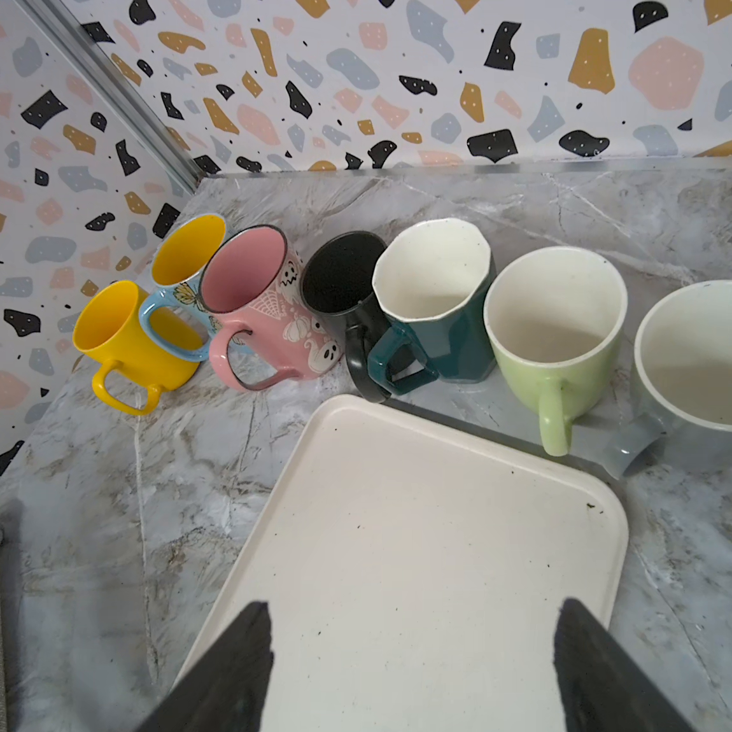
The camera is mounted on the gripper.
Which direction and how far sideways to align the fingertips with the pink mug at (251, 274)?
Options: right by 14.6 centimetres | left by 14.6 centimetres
left by 14.6 centimetres
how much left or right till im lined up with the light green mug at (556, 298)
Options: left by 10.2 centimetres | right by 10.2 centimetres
right by 10.2 centimetres
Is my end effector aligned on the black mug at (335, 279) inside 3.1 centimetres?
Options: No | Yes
No
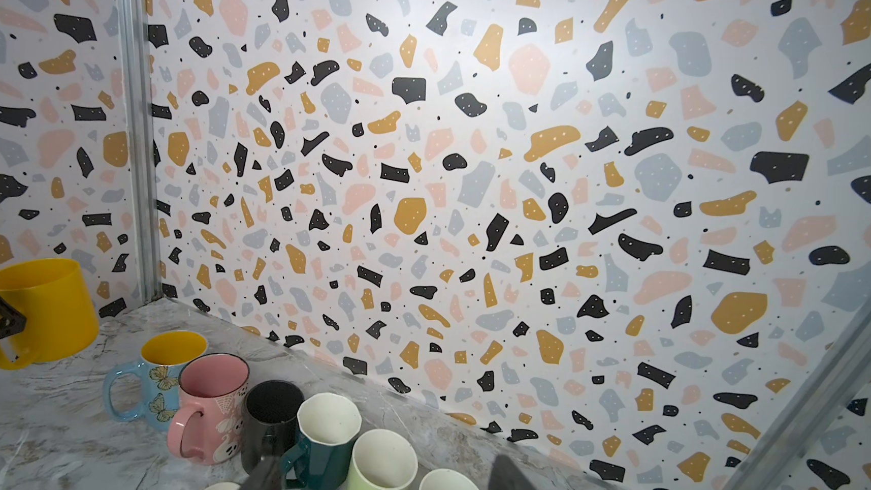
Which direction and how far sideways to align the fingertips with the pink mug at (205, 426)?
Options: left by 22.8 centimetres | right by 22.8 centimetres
left by 22.8 centimetres
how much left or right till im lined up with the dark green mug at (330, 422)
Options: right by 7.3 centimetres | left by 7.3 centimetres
left by 7.3 centimetres
